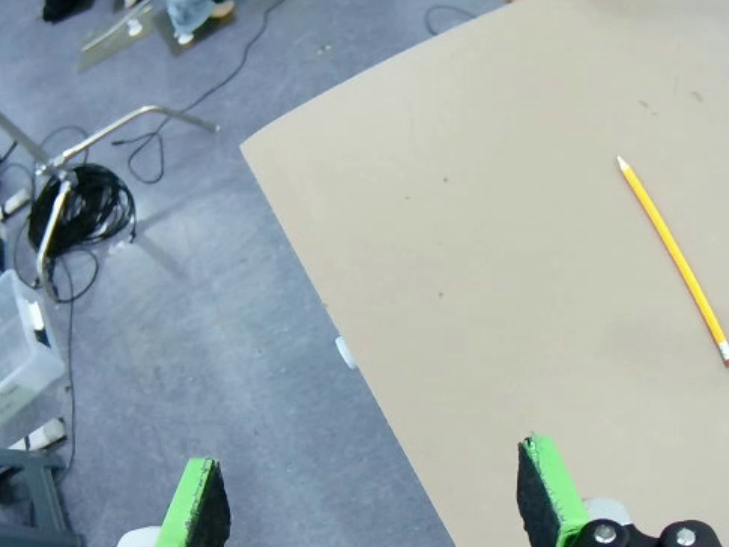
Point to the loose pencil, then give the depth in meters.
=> (677, 259), 0.4 m
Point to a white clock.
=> No white clock in view, so I can't say.
